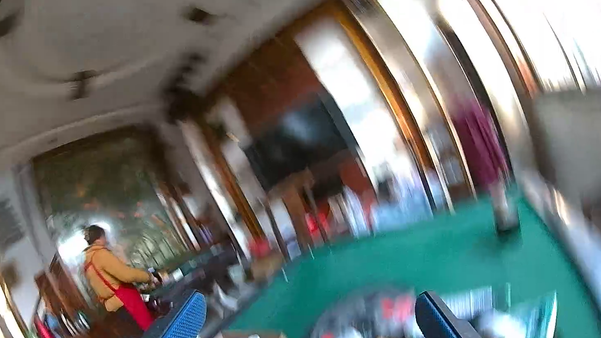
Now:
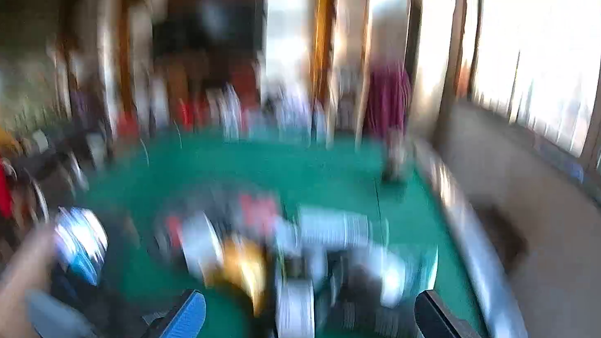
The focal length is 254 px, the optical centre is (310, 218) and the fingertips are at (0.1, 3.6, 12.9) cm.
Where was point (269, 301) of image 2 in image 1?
out of view
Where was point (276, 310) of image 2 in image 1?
out of view
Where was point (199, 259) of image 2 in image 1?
out of view
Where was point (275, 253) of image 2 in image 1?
out of view
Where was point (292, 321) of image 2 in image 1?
out of view
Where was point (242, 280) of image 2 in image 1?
out of view
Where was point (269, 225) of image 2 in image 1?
[404, 320]
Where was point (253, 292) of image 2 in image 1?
out of view
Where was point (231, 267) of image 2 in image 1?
out of view
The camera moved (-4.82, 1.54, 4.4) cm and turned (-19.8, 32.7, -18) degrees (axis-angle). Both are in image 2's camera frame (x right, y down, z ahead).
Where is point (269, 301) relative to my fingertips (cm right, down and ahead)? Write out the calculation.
In image 1: out of view, so can't triangulate
Estimated depth ≈ 25.9 cm
Right of the camera ≈ -4.4 cm
Down from the camera ≈ 8.8 cm
Offset = (right, down, depth) − fingertips = (-4.4, 8.8, 25.9) − (0.1, 3.6, 12.9) = (-4.5, 5.2, 13.0) cm
Would the fingertips close on that exact spot? no
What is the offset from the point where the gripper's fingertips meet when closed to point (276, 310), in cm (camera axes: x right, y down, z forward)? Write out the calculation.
In image 1: out of view, so can't triangulate
Estimated depth ≈ 23.9 cm
Right of the camera ≈ -3.4 cm
Down from the camera ≈ 9.1 cm
Offset = (right, down, depth) − fingertips = (-3.4, 9.1, 23.9) − (0.1, 3.6, 12.9) = (-3.5, 5.5, 11.0) cm
Would the fingertips close on that exact spot? no
